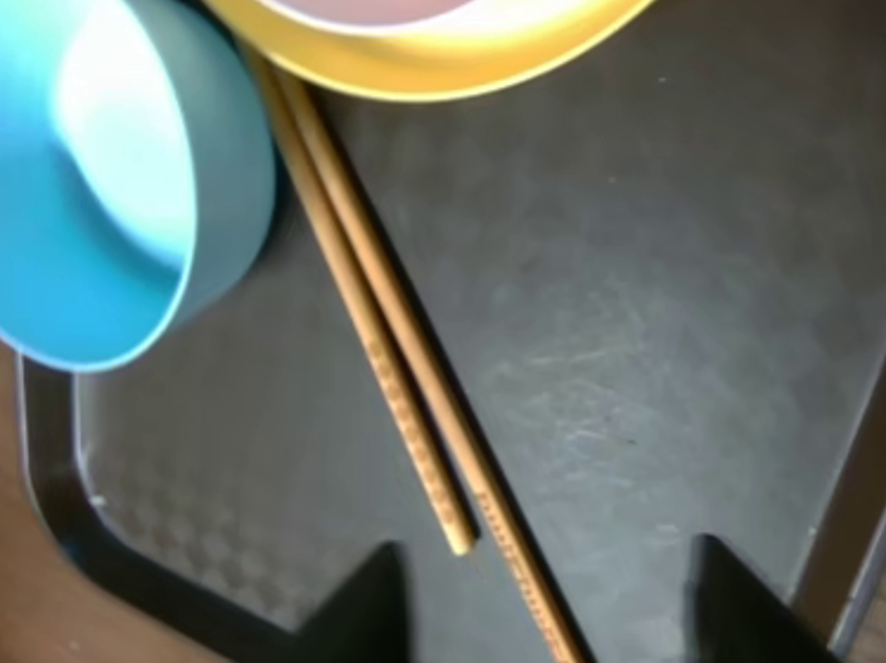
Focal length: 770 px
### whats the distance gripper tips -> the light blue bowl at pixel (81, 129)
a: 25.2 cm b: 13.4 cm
a

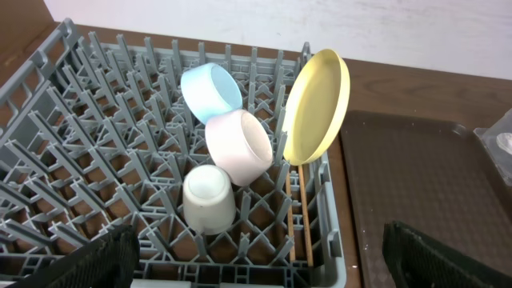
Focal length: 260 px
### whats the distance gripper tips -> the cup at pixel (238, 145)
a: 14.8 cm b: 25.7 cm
b

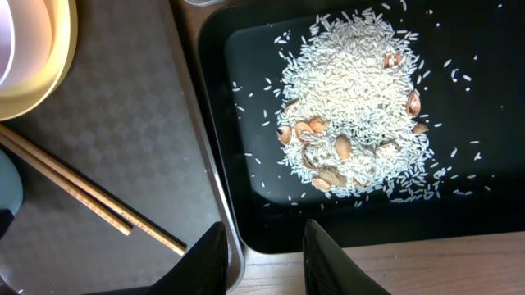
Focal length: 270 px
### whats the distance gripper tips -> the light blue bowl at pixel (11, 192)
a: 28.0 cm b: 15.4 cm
a

